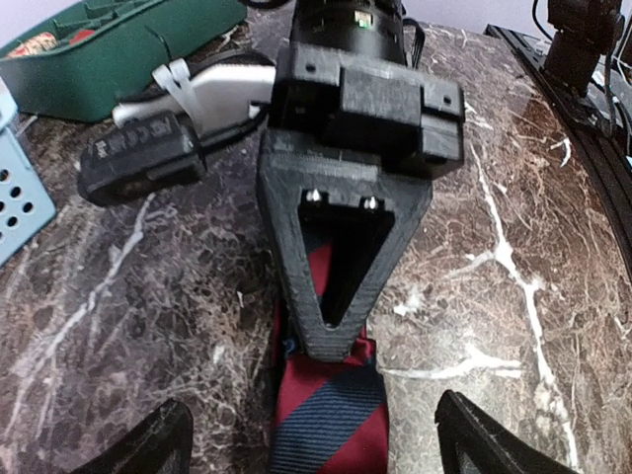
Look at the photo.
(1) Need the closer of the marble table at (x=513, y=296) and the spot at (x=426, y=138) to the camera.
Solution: The spot at (x=426, y=138).
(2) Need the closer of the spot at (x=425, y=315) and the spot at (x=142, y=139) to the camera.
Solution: The spot at (x=142, y=139).
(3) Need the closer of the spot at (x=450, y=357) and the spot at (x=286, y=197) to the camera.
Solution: The spot at (x=286, y=197).
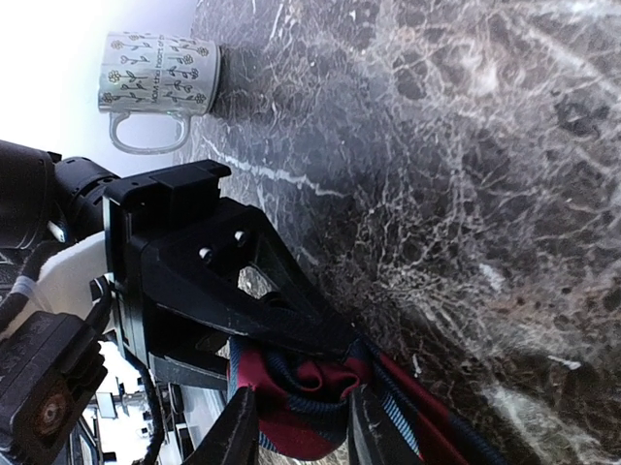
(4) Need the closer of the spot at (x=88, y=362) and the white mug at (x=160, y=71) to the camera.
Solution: The spot at (x=88, y=362).
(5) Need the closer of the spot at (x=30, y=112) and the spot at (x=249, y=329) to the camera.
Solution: The spot at (x=249, y=329).
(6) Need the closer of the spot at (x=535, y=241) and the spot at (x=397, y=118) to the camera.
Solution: The spot at (x=535, y=241).
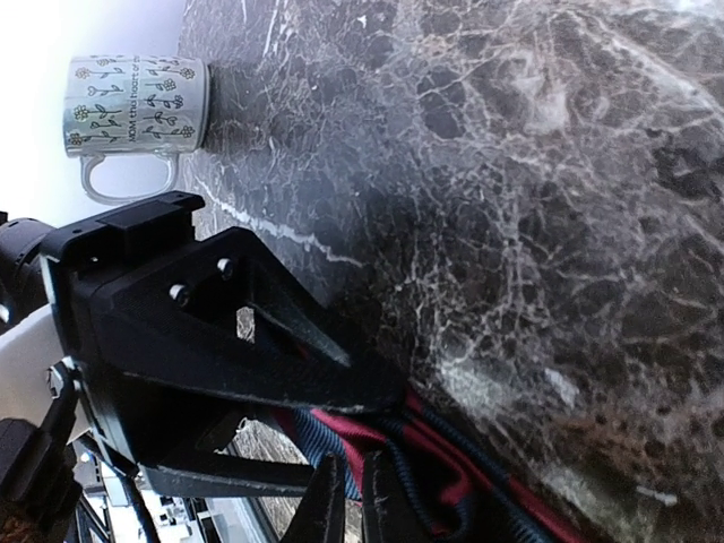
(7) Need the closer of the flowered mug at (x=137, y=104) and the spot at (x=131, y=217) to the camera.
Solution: The spot at (x=131, y=217).
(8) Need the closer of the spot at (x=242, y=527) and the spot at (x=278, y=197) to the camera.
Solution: The spot at (x=278, y=197).
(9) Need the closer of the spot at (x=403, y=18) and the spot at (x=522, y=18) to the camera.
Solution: The spot at (x=522, y=18).
